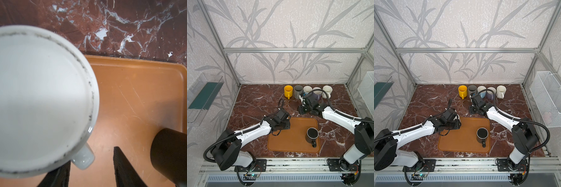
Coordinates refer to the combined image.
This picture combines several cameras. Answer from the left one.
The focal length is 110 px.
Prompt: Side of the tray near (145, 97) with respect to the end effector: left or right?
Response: Right.

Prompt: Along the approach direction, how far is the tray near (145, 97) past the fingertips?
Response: About 0.11 meters.

